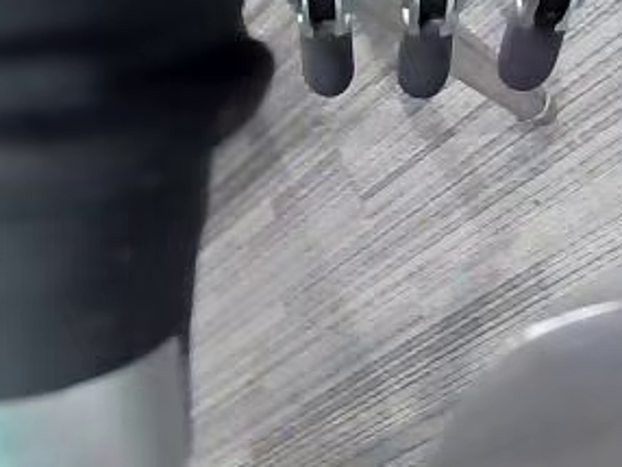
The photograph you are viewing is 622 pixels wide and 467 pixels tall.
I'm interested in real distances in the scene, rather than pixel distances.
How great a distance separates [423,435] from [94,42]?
2.142 ft

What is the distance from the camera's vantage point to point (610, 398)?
0.14 meters

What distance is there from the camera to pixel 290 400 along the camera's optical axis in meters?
0.76

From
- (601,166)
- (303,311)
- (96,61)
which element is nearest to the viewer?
(96,61)

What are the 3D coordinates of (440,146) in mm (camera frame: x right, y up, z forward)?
(136, 92, 681)

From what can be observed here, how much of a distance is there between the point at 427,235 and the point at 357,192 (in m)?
0.10

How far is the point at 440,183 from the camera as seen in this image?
2.216ft

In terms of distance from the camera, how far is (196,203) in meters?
0.06

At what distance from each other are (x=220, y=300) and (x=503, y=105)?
436 mm

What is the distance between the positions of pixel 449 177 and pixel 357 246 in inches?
5.11

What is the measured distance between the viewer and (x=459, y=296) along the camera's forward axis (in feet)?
2.12

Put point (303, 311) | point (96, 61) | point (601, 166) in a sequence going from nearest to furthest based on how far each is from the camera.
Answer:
point (96, 61), point (601, 166), point (303, 311)

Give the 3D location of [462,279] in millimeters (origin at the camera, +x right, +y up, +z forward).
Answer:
(149, -44, 647)

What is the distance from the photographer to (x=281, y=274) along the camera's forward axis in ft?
2.62

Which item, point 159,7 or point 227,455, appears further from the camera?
point 227,455

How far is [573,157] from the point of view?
0.60 meters

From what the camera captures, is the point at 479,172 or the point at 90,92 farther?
the point at 479,172

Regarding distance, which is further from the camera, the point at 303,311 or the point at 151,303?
the point at 303,311

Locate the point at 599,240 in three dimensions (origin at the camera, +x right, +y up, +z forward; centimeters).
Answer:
(25.4, -0.5, 57.5)

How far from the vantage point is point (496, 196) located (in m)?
0.64

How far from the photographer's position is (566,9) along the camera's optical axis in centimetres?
13.6

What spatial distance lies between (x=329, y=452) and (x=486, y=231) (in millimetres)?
292

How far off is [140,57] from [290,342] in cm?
73.6
